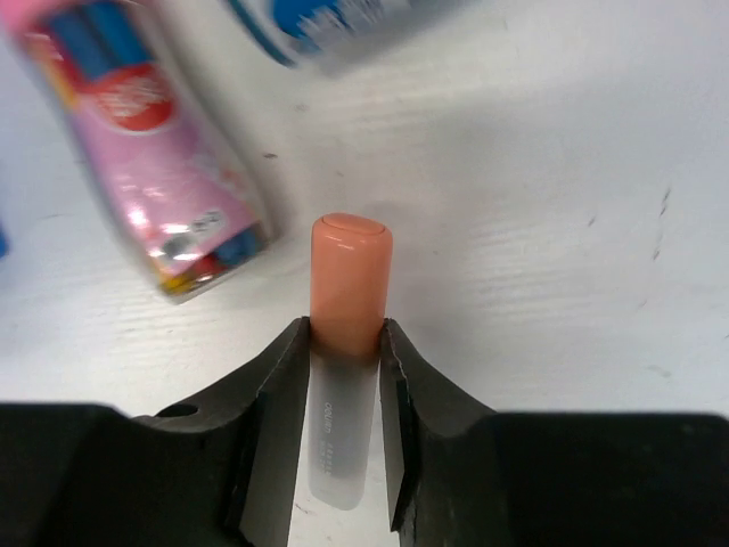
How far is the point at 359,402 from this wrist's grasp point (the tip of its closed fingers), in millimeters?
25

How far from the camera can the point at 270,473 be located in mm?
81

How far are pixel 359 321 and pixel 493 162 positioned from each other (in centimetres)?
7.5

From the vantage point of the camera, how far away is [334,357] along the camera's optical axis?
141mm

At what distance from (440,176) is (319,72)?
0.185 ft

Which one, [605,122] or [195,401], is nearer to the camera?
[195,401]

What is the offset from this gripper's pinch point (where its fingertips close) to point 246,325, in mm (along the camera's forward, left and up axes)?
(46, 46, -3)

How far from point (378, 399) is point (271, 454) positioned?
0.368ft

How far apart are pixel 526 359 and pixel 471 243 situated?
0.053 m

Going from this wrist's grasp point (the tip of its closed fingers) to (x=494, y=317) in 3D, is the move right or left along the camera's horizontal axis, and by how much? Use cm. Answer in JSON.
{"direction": "right", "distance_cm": 5.7}

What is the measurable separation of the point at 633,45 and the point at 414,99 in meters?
0.070

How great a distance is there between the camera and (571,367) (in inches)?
6.90

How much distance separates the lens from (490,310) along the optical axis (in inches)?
6.84

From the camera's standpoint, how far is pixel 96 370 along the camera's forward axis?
0.220m

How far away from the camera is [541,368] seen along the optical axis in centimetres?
17.8

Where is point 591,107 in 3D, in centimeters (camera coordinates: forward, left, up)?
(14.5, -7.5, 5.7)

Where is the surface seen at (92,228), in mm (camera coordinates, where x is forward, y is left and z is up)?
(194, 120, 23)

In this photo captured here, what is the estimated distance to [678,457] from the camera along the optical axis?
3.2 centimetres

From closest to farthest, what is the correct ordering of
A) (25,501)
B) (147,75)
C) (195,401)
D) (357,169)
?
(25,501) → (195,401) → (147,75) → (357,169)

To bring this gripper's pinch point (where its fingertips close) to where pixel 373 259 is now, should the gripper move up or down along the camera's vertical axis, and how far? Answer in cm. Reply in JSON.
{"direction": "up", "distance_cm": 2.3}

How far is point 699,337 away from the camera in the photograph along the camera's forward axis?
0.534 feet

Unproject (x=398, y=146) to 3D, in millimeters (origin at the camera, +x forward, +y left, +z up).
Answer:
(160, -12, 48)

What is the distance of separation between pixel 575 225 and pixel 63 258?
21.8 centimetres

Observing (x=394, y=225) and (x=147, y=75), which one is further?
(x=394, y=225)

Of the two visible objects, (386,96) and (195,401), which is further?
(386,96)

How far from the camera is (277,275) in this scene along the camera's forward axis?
0.185 metres

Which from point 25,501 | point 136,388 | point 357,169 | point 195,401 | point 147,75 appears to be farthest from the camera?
point 136,388
